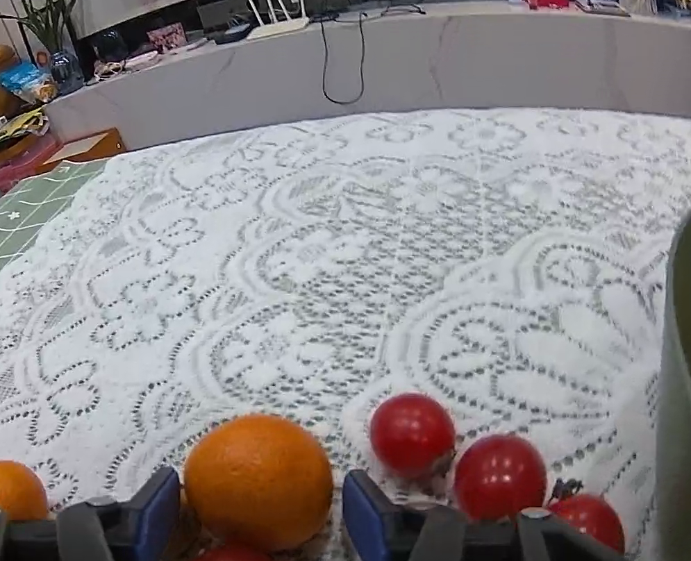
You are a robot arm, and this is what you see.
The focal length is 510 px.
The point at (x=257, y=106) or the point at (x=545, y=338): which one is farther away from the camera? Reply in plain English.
Measured from the camera, the farther of the point at (x=257, y=106) and the point at (x=545, y=338) is the point at (x=257, y=106).
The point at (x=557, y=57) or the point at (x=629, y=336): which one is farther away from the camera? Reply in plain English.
Measured from the camera, the farther of the point at (x=557, y=57) and the point at (x=629, y=336) is the point at (x=557, y=57).
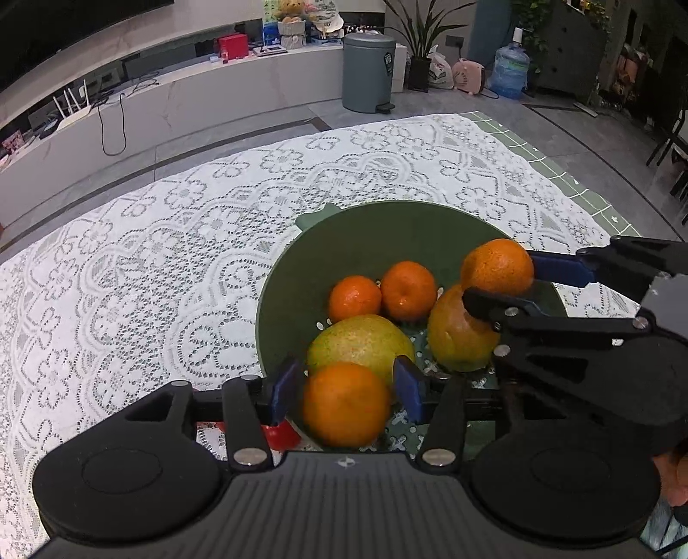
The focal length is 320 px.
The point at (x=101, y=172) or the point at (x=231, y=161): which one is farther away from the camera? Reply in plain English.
Measured from the camera, the farther of the point at (x=101, y=172) and the point at (x=231, y=161) is the point at (x=101, y=172).
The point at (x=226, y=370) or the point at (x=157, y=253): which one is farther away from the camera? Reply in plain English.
Measured from the camera, the farther of the point at (x=226, y=370) and the point at (x=157, y=253) is the point at (x=157, y=253).
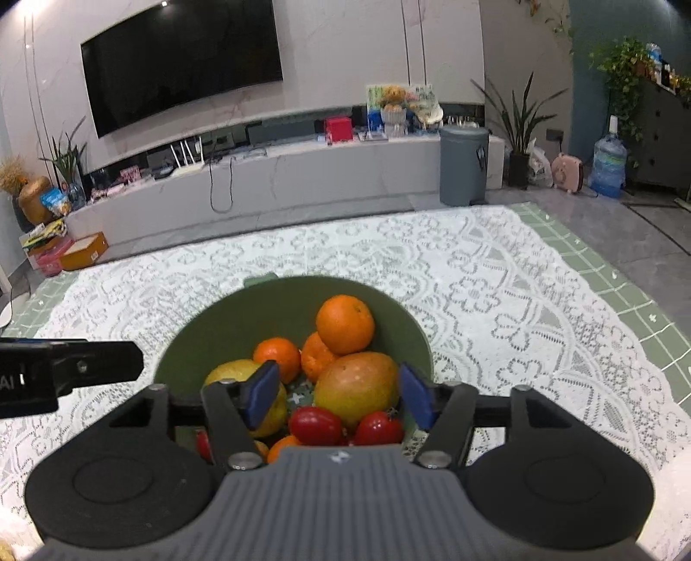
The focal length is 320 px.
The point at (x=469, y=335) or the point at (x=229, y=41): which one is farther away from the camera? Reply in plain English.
Measured from the camera, the farther of the point at (x=469, y=335) and the point at (x=229, y=41) is the point at (x=229, y=41).
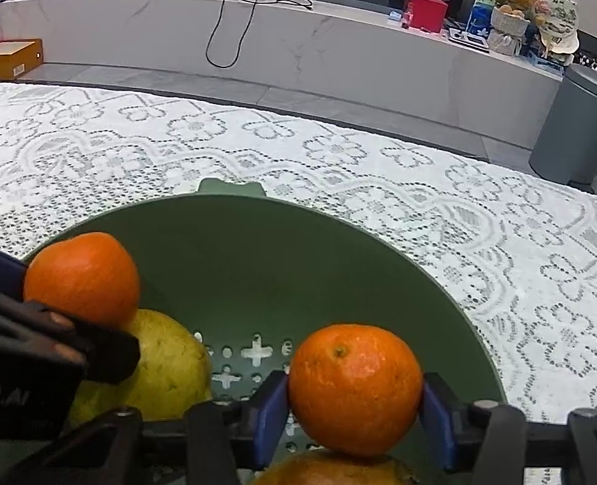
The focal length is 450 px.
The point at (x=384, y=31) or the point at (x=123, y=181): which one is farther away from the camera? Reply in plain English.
Measured from the camera, the farther of the point at (x=384, y=31) and the point at (x=123, y=181) is the point at (x=384, y=31).
